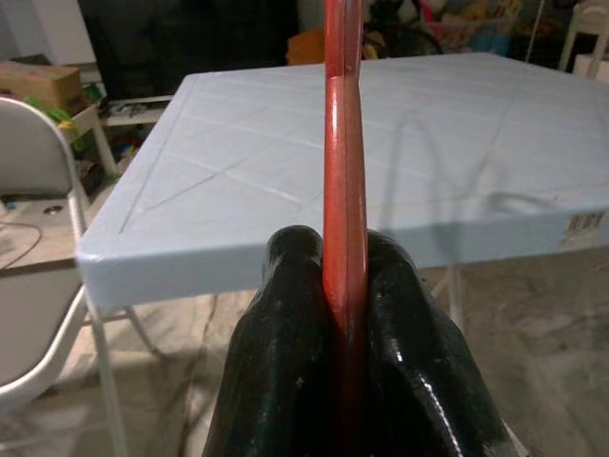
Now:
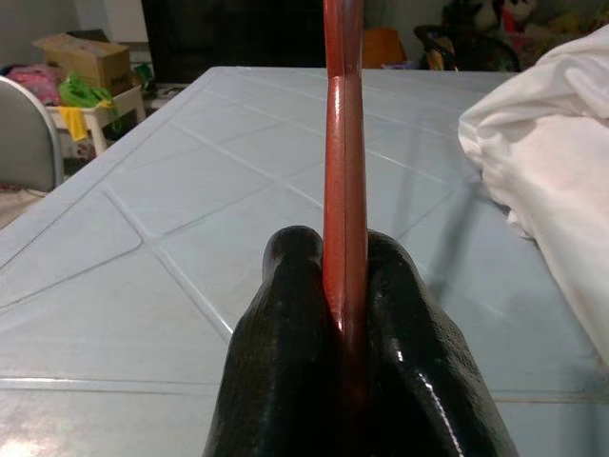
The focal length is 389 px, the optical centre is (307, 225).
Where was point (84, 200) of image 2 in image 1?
[162, 162]
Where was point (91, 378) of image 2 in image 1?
[232, 221]
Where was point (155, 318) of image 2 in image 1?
[249, 200]
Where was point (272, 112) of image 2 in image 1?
[257, 102]
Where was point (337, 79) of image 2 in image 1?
moved
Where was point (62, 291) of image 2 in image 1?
[189, 198]
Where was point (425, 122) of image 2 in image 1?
[372, 96]
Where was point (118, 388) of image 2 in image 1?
[248, 223]
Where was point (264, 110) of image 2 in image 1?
[250, 101]
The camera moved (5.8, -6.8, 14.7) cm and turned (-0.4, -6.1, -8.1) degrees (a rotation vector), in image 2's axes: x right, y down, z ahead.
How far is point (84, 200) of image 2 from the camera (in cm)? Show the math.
In image 1: (162, 162)
Lens distortion: small
Corrected for the turn = (162, 162) rotated by (0.4, 6.1, 8.1) degrees = (217, 145)
Parallax in x = 217 - 84 = 133 px
Pixels from centre = 217 - 307 = -90 px
Depth = (focal length * move right - pixels from centre * move ahead) / parallax = (389 * 5.8 - (-90) * 14.7) / 133 = (2256.2 - (-1323)) / 133 = 3579.2 / 133 = 26.9 cm
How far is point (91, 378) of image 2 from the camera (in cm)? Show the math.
In image 1: (232, 221)
Lens distortion: small
Corrected for the turn = (232, 221) rotated by (0.4, 6.1, 8.1) degrees = (276, 211)
Parallax in x = 276 - 91 = 185 px
Pixels from centre = 276 - 307 = -31 px
Depth = (focal length * move right - pixels from centre * move ahead) / parallax = (389 * 5.8 - (-31) * 14.7) / 185 = (2256.2 - (-455.7)) / 185 = 2711.9 / 185 = 14.7 cm
